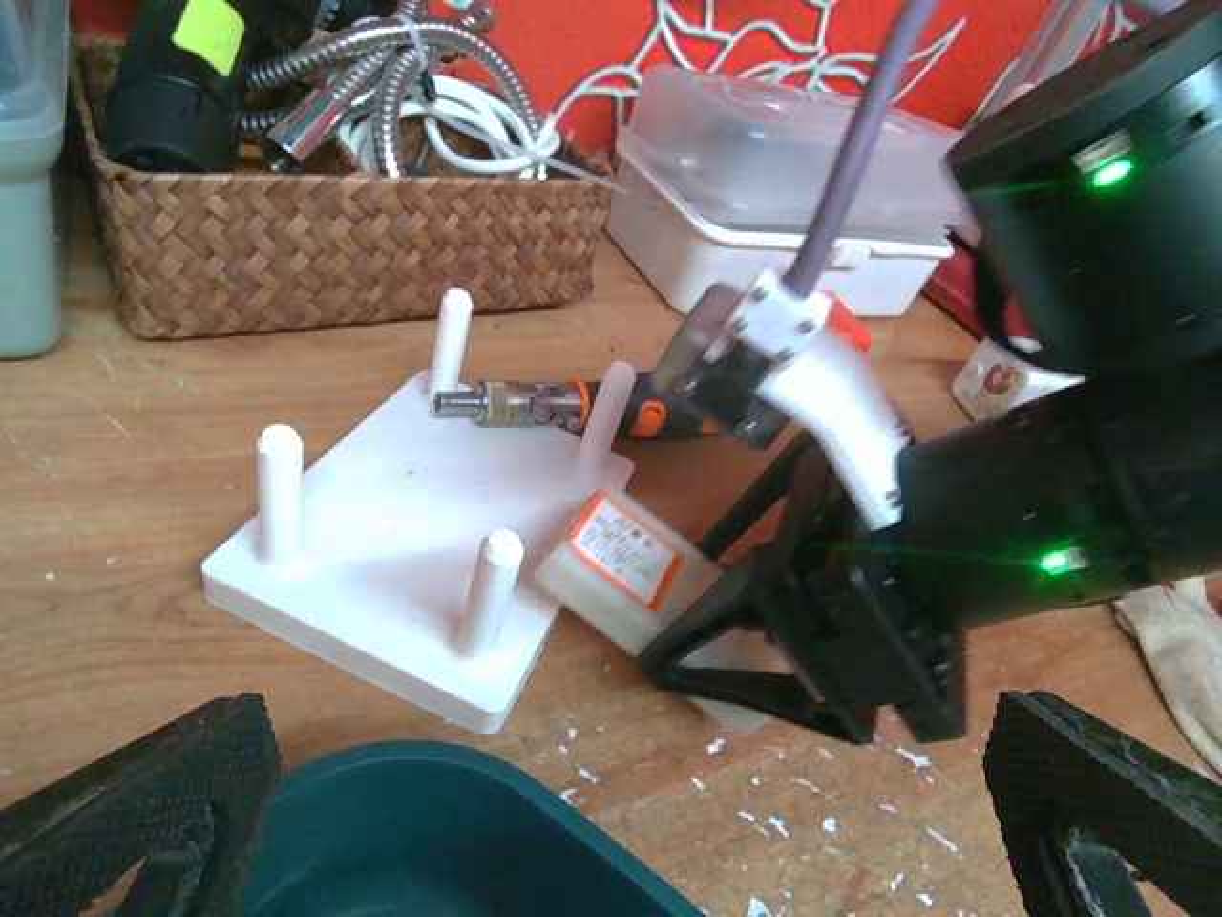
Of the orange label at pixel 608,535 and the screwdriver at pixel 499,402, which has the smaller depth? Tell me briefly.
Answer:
The orange label, it seems.
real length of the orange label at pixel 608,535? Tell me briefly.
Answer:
0.041 m or so.
